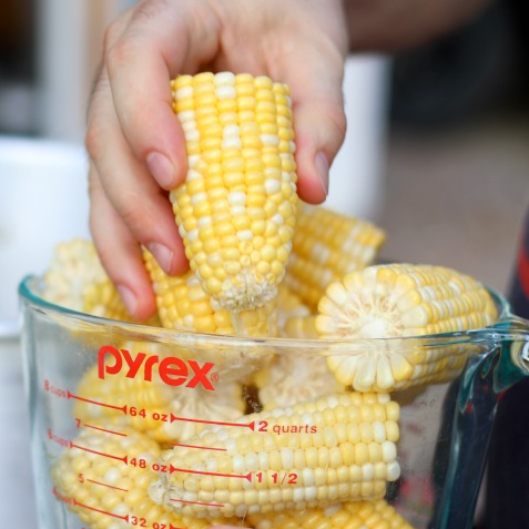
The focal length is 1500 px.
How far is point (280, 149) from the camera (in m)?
0.64
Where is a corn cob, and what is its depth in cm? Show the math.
Position in the image: (286, 459)
Opposite edges: (151, 488), (397, 435)
Size in the image = √((397 - 151)² + (488 - 435)²) = 252 px
Actual size ≈ 10.0 cm
Distance = focal length × actual size / size in the image = 1500 × 10.0 / 252 = 59.5 cm
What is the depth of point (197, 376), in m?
0.59
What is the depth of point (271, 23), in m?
0.71
